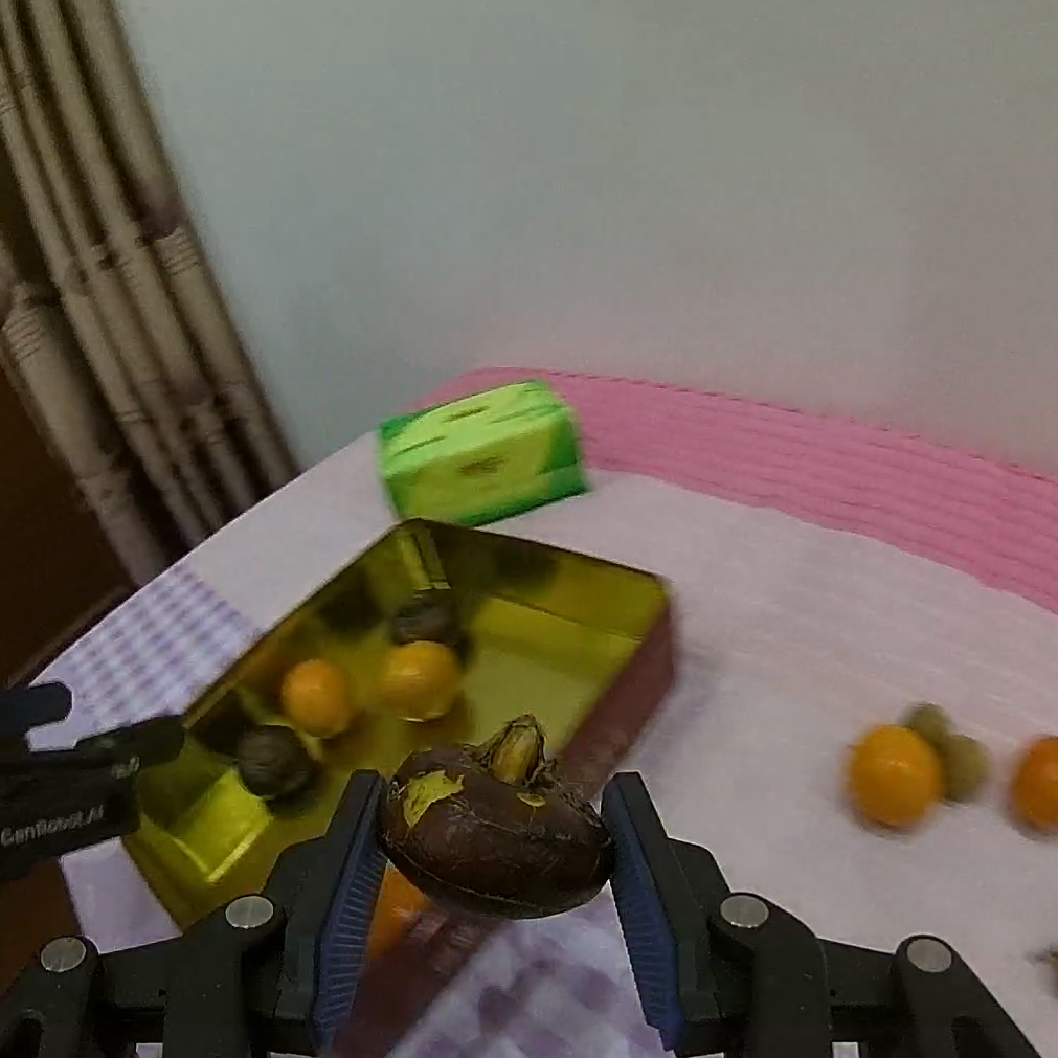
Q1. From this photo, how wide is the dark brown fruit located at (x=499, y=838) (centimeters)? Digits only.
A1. 3.4

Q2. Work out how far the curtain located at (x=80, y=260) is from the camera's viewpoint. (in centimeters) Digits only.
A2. 84.5

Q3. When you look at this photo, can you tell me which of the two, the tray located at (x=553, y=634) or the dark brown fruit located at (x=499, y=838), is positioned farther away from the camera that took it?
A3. tray

